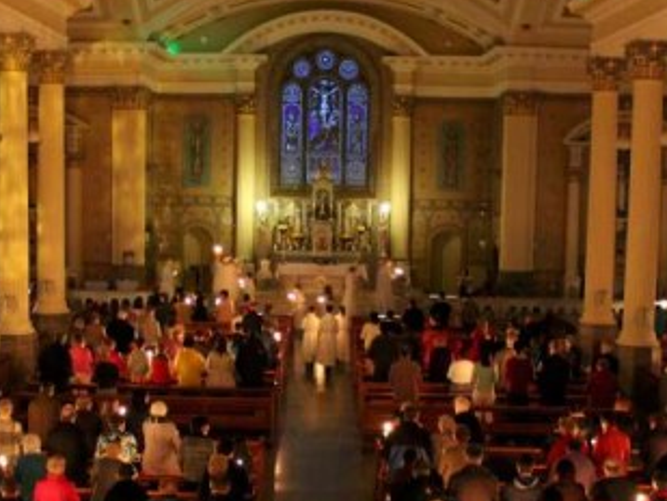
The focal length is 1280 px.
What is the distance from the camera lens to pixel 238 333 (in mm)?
24769

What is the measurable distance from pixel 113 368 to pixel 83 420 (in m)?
3.20

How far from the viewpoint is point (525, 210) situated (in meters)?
38.8

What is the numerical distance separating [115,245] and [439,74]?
1157 cm

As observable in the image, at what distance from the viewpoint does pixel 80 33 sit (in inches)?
1466

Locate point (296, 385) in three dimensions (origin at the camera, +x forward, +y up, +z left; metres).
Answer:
(25.34, -2.69, 0.73)

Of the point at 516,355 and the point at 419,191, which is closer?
the point at 516,355

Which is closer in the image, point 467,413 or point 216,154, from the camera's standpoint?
point 467,413

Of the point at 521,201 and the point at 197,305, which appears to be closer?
the point at 197,305

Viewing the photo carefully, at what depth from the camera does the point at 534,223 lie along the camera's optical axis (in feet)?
128

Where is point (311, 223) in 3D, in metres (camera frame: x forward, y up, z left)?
(40.49, 0.85, 0.69)

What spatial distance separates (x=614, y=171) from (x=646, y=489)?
14028 millimetres

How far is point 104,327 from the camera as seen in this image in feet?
81.2

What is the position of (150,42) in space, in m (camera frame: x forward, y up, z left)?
(37.77, 6.17, 5.44)

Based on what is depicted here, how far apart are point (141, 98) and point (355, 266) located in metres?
8.12

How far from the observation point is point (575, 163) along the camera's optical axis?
38.9m

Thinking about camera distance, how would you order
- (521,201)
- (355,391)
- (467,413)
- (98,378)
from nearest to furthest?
(467,413) → (98,378) → (355,391) → (521,201)

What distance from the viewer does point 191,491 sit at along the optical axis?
14.5 meters

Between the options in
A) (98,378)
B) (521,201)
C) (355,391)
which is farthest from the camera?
(521,201)

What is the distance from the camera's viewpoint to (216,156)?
41045 mm

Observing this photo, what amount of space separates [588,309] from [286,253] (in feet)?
46.6

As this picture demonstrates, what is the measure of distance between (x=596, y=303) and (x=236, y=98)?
17.2 meters

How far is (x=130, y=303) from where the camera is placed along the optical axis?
32.4 m
